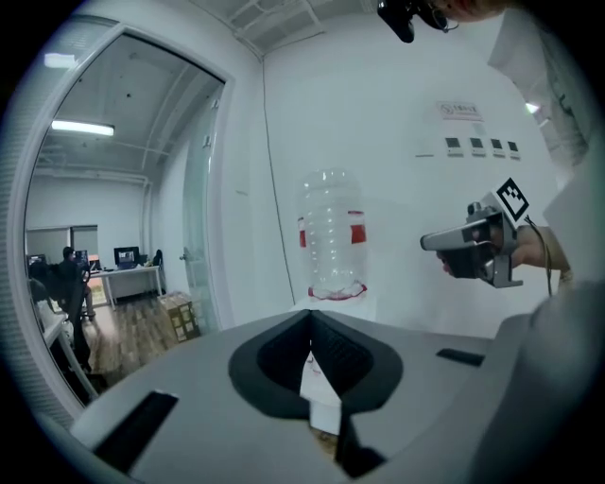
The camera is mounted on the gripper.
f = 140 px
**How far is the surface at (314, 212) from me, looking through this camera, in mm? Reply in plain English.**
The surface at (314, 212) is at a depth of 459 mm.

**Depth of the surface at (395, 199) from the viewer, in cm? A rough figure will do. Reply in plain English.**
The surface at (395, 199) appears at a camera distance of 54 cm.

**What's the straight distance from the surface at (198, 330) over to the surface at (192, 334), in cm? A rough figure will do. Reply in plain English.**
The Euclidean distance from the surface at (198, 330) to the surface at (192, 334) measures 9 cm.

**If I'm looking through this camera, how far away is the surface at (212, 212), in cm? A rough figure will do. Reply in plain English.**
The surface at (212, 212) appears at a camera distance of 68 cm.

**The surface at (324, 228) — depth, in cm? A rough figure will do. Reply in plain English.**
The camera sees the surface at (324, 228) at a depth of 46 cm.

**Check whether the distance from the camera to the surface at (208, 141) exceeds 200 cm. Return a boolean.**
False

